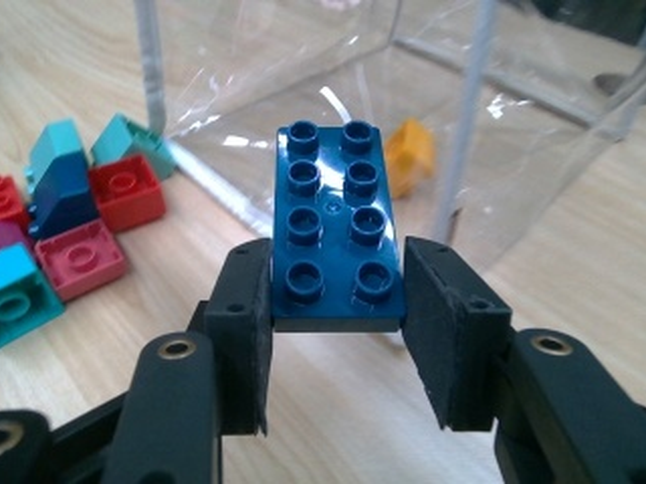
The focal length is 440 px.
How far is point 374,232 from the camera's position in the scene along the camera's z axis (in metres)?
0.111

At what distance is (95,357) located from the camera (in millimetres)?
180

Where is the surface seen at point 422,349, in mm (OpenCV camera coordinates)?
(20, 22, 90)

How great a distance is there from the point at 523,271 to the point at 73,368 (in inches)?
8.50

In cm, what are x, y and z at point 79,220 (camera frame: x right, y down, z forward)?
(-12.0, -1.0, 21.0)

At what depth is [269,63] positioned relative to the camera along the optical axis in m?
0.354

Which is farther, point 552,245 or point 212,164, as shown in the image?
point 212,164

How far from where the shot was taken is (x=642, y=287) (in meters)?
0.228

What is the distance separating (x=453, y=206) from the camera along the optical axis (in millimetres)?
152

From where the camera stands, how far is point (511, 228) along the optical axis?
24.8 centimetres

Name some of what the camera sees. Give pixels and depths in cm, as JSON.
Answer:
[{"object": "dark blue brick", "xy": [334, 228], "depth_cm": 12.4}]

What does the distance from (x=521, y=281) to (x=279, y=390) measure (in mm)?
133

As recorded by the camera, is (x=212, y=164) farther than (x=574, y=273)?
Yes

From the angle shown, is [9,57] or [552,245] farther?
[9,57]

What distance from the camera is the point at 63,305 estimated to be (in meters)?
0.195

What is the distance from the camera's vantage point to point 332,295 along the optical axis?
0.103m

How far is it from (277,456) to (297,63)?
0.298 m

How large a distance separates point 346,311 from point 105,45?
370 millimetres
